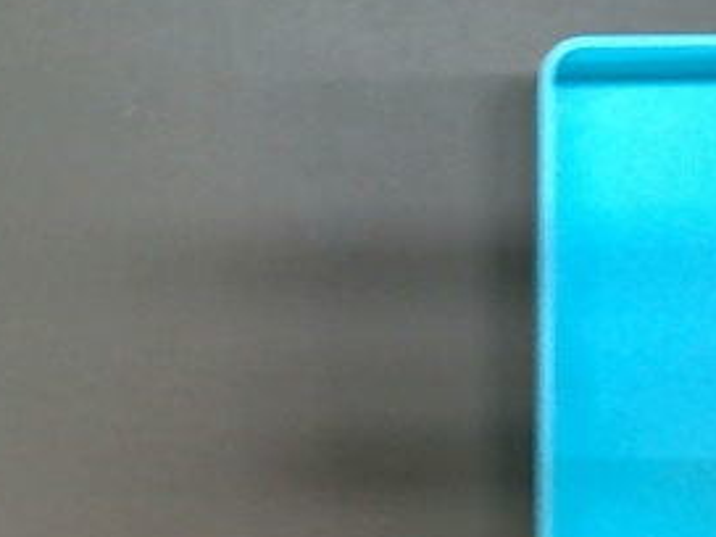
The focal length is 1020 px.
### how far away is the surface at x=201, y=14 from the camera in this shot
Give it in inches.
19.0 in

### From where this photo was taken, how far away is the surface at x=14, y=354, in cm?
51.0 cm

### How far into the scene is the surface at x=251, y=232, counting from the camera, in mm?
495 mm

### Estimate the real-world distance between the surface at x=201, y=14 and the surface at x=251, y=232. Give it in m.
0.100 m

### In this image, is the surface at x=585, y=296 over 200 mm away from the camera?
Yes

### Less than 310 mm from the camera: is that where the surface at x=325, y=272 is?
No

